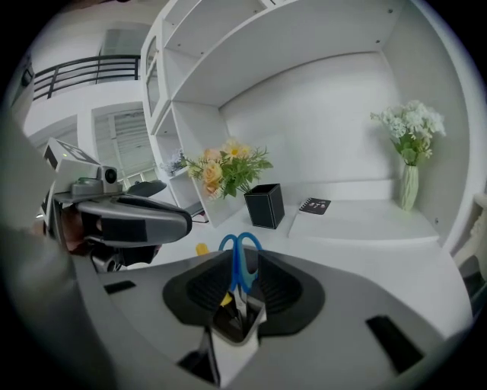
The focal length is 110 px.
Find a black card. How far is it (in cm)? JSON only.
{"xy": [314, 204], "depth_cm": 35.8}
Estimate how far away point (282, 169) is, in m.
0.450
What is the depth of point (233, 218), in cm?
48.4
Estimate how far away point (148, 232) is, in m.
0.075
